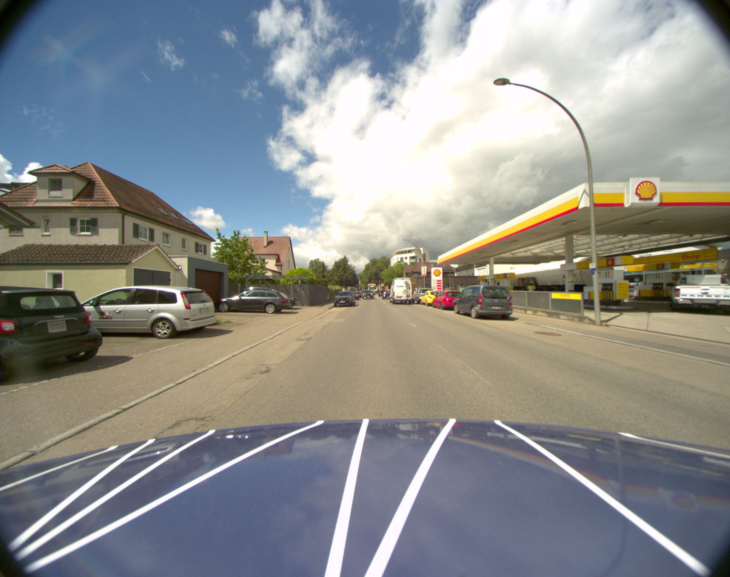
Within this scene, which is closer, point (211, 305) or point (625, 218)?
point (211, 305)

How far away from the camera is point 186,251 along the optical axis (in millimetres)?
26048

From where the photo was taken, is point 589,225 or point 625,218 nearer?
point 625,218

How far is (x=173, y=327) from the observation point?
7571 mm

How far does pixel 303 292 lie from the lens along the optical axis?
2283 centimetres

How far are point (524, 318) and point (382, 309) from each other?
10437 millimetres

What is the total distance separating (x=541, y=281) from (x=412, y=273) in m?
44.6

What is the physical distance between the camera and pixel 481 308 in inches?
496

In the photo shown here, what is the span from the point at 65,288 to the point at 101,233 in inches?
415

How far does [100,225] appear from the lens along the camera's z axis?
739 inches

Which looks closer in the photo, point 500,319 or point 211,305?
point 211,305

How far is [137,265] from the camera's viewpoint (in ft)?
39.4

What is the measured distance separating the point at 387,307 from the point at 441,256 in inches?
581

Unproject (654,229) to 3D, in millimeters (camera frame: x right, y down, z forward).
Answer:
(17895, -3852, 15950)

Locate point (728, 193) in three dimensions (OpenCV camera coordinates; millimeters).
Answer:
(15777, -4262, 11177)

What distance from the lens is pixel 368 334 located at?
945 centimetres

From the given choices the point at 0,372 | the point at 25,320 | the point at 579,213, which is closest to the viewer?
the point at 0,372

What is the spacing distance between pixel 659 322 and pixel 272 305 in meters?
18.8

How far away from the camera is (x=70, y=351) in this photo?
4.88 metres

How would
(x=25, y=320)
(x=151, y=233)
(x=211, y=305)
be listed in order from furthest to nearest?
(x=151, y=233) → (x=211, y=305) → (x=25, y=320)

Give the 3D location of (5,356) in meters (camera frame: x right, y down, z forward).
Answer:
(-5.62, 1.01, 3.99)

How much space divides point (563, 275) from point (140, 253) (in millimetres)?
27178

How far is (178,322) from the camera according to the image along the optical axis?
7620 mm
